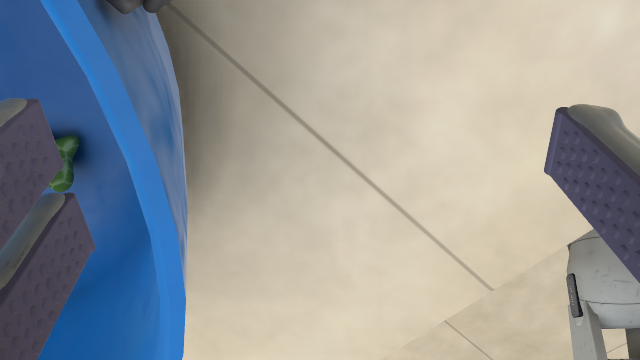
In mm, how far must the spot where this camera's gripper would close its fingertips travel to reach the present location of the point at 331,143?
278

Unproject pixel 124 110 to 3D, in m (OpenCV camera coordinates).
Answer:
(-0.068, -0.024, 0.182)

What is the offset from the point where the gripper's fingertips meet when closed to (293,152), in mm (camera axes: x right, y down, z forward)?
(-19, -16, 283)

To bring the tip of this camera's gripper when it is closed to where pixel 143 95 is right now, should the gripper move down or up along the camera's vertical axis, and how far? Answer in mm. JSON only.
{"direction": "up", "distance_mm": 27}

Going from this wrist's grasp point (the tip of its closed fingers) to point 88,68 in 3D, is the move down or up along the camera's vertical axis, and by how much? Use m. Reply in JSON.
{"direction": "up", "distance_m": 0.031}

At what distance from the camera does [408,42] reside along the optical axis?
36.4 centimetres

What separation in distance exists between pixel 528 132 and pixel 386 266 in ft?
0.55

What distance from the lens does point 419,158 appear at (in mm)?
410

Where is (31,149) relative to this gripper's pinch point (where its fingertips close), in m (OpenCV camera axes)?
(-0.060, -0.001, -0.019)

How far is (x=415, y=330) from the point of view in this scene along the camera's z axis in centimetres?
50.6

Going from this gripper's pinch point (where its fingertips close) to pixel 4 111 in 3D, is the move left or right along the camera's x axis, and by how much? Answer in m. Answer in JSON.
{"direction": "left", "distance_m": 0.064}

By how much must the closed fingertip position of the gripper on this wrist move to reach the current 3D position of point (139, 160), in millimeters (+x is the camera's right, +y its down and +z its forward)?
(-63, -2, 58)

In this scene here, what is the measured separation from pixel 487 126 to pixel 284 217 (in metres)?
0.18

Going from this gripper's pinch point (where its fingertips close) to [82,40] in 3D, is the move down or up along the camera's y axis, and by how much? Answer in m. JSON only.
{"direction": "up", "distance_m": 0.039}

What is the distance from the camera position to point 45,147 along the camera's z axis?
120 mm

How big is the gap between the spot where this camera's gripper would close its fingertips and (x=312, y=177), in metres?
0.29

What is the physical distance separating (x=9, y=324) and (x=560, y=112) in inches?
5.04

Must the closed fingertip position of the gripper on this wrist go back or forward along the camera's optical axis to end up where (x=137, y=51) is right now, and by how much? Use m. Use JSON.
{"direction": "forward", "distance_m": 0.086}

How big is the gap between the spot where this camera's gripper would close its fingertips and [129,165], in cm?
9.3

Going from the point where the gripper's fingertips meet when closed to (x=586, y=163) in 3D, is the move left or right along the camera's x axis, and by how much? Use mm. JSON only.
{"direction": "right", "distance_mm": 62}
